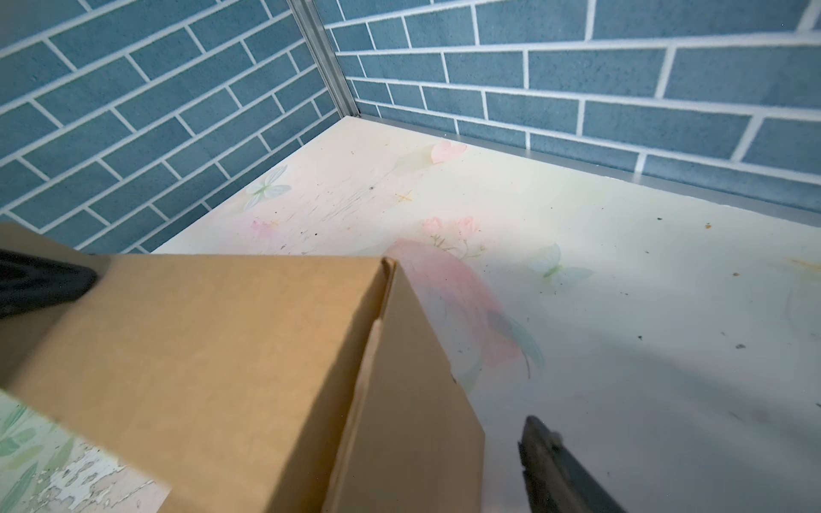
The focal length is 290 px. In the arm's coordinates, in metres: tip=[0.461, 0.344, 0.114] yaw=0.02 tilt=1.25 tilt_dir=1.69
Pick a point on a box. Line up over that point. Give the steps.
Box: pixel (261, 376)
Spot straight below the gripper: (464, 488)
Gap right in the picture ≈ -0.019 m
Gap up in the picture ≈ -0.004 m
Picture right, in the arm's axes = (cos(yaw), sin(yaw)) = (cos(0.02), sin(0.02)) = (1.000, 0.020)
Picture up, in the arm's axes = (-sin(yaw), cos(yaw)) = (-0.020, 1.000)
Move = gap right × picture right + gap up × picture up = -0.019 × (1.000, 0.020) + (-0.004) × (-0.020, 1.000) = (-0.019, -0.004) m
Goal = tip + move = (0.461, 0.344) + (-0.019, -0.004) = (0.442, 0.340) m
Distance to move = √((-0.019)² + (-0.004)²) = 0.019 m
Lined up already (within 0.02 m)? 0.019 < 0.02, so yes
